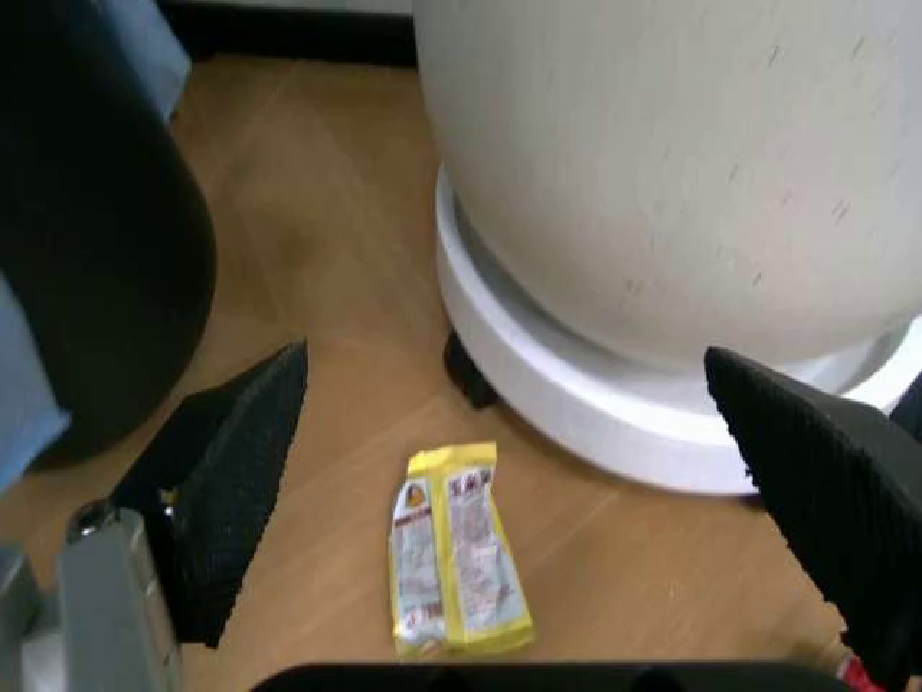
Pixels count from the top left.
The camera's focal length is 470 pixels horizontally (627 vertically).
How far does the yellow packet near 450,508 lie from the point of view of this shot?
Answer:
41.1 centimeters
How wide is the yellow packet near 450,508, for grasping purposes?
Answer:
10.0 centimeters
